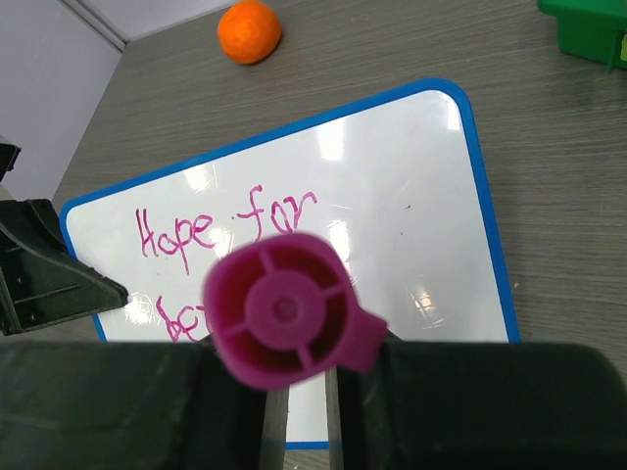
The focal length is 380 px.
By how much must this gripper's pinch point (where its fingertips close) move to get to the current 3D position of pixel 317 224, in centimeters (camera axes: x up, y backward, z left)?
(2.4, -8.1, -0.5)

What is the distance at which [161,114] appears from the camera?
0.590 metres

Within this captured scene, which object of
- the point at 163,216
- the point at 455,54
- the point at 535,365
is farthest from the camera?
the point at 455,54

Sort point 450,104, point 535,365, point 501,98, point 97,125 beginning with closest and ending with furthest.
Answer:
point 535,365, point 450,104, point 501,98, point 97,125

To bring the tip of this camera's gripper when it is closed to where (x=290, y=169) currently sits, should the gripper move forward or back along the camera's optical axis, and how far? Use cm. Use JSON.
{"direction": "forward", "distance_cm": 8.1}

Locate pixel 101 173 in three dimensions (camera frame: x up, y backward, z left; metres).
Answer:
(0.097, -0.609, 0.342)

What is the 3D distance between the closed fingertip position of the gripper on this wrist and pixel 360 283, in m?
0.085

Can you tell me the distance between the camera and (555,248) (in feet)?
0.856

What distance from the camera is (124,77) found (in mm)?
706

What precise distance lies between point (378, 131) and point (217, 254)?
0.130 meters

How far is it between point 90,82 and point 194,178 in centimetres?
67.3

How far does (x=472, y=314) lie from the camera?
0.695ft

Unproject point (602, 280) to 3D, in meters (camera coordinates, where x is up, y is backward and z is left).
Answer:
(-0.029, -0.242, -0.183)

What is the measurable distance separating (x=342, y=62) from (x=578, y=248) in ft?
1.019

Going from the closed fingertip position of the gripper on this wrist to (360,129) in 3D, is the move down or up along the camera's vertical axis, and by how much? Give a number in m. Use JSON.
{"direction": "up", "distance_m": 0.076}

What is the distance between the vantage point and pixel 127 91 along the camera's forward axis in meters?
0.679

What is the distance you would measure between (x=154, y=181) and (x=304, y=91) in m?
0.248

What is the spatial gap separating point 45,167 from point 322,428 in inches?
27.62

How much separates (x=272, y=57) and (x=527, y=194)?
0.368 m

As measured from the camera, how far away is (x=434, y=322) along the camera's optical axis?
21.9 cm

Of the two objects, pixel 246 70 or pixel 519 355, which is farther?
pixel 246 70

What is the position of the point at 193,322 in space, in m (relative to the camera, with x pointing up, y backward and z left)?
(-0.063, -0.273, 0.087)

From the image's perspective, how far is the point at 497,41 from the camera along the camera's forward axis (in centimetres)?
34.6

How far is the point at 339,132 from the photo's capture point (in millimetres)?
217

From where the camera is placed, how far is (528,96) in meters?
0.312

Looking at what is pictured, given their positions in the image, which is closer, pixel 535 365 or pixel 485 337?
pixel 535 365

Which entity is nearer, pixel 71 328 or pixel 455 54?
pixel 455 54
